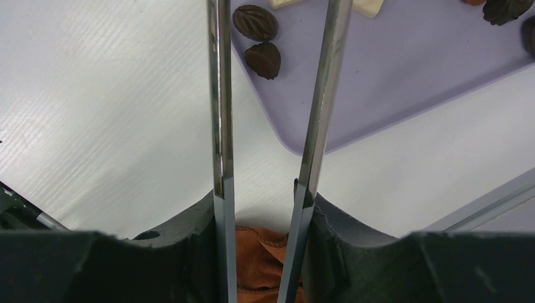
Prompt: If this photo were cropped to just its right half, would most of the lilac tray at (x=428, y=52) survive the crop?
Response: yes

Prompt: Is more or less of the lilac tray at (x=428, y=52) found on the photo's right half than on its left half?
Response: more

